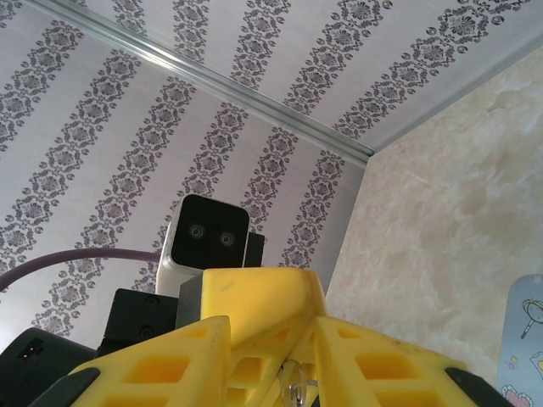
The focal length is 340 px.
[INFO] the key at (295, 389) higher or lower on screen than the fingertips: lower
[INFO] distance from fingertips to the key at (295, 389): 0.026 m
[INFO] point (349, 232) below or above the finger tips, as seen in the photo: above
